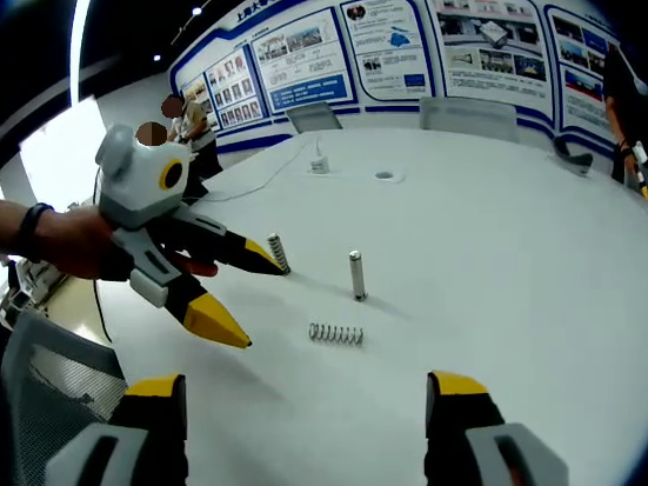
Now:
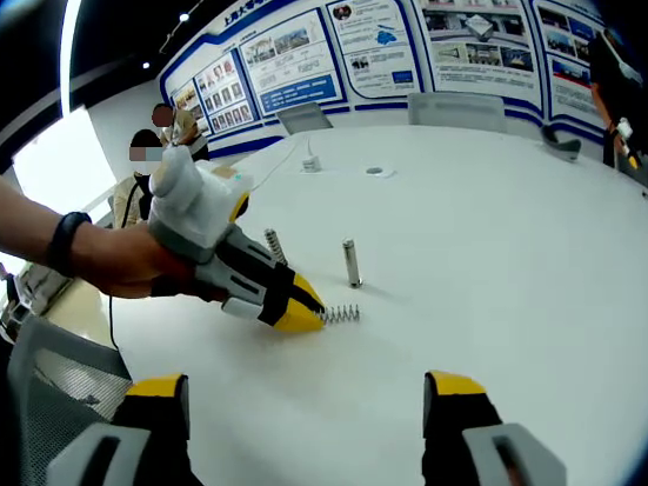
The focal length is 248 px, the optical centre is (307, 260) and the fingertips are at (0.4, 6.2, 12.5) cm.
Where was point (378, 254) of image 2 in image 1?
[384, 265]
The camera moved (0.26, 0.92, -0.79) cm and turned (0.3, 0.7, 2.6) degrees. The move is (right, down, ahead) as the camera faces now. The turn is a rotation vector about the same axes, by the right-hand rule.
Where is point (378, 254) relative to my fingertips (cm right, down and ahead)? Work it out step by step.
In image 1: (384, 265)
Lens distortion: small
With the camera's turn undone = (384, 265) rotated by (-0.3, -0.7, -2.6) degrees = (381, 263)
Parallax in y = 263 - 254 = 9 px, too small to triangulate
Depth ≈ 30.7 cm
Right of the camera ≈ 9.1 cm
Down from the camera ≈ -0.7 cm
From the fingertips = (right, down, depth) - fingertips = (9.1, -0.7, 30.7) - (0.4, 6.2, 12.5) = (8.7, -6.9, 18.2) cm
Between the fingers? no
